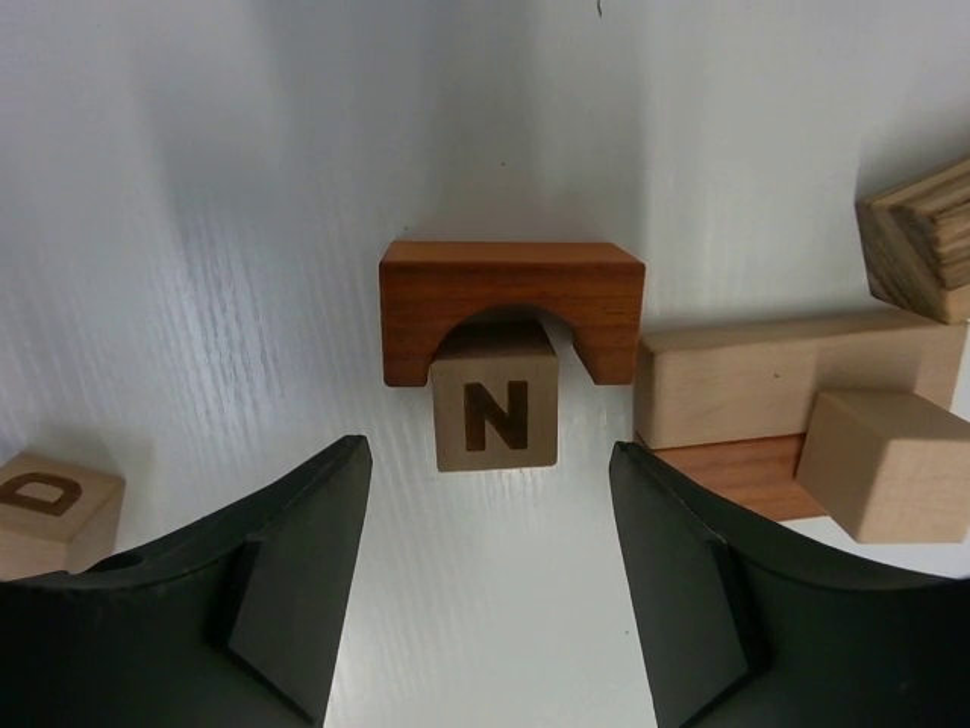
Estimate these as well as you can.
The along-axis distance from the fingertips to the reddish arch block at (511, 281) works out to 2.1cm.
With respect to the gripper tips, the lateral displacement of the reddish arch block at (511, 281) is 0.6cm to the right.
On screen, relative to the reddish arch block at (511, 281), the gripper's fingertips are lower.
